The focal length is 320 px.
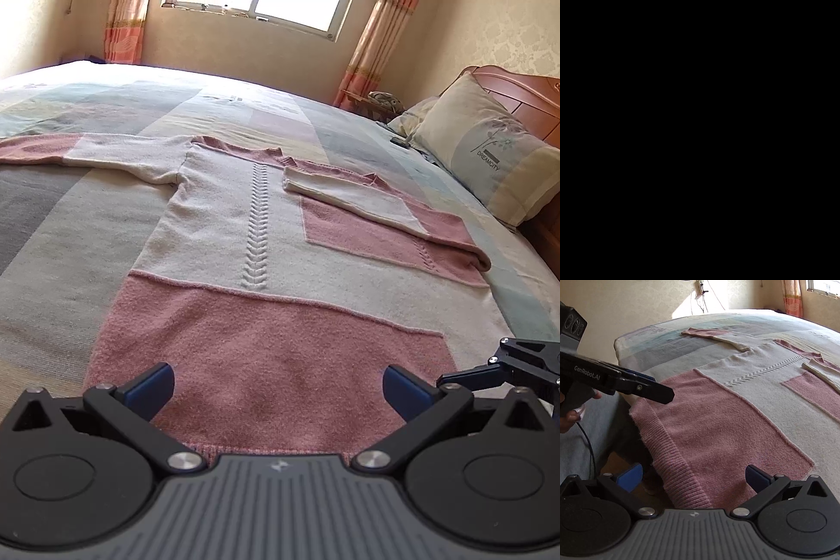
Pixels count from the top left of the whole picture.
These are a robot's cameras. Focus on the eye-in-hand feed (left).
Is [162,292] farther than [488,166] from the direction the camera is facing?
No

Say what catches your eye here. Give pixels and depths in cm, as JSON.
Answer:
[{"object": "patchwork quilt", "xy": [25, 241], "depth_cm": 22.8}, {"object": "pillow", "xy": [493, 151], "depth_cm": 78.9}]

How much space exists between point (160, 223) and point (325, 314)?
0.569 feet

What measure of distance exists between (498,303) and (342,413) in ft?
1.15

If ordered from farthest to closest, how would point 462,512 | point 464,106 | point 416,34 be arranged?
1. point 416,34
2. point 464,106
3. point 462,512

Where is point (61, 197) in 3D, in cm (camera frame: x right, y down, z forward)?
(-23.8, -9.2, 28.6)

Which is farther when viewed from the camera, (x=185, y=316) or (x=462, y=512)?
(x=185, y=316)

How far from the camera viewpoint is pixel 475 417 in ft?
0.25

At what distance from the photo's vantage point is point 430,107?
136.5 cm

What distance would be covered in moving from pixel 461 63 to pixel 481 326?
210.0cm

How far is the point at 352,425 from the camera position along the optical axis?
0.20 meters

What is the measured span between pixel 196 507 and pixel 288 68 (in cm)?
269.2

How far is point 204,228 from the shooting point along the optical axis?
0.31m

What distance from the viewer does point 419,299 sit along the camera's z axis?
0.33m

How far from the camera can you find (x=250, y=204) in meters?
0.37

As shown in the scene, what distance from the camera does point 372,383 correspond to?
229mm

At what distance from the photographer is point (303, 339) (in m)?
0.24

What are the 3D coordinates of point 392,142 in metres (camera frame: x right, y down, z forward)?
(0.455, -0.559, 1.161)
